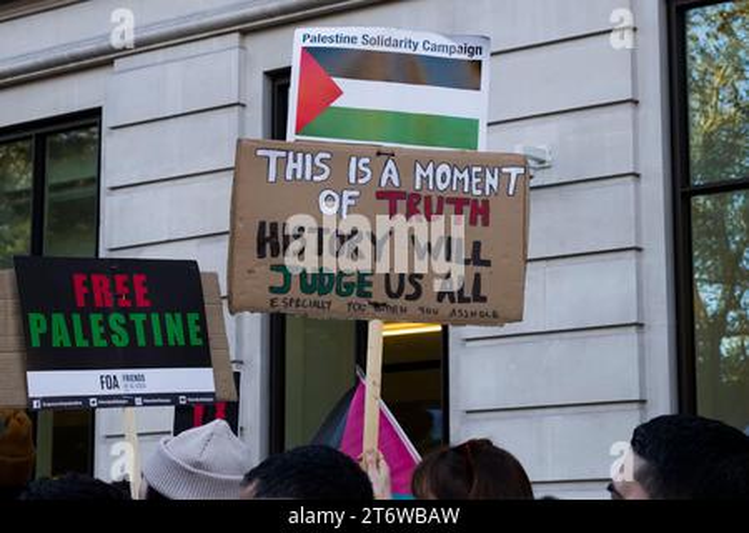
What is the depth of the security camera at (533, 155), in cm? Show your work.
Opposite edges: (514, 150), (551, 153)
Real size ~ 22.1 cm
Size in the image = sqrt((551 - 514)**2 + (153 - 150)**2) = 37 px
Focal length ~ 1720 px
Depth = focal length * real size / size in the image = 1720 * 22.1 / 37 = 1027.4 cm
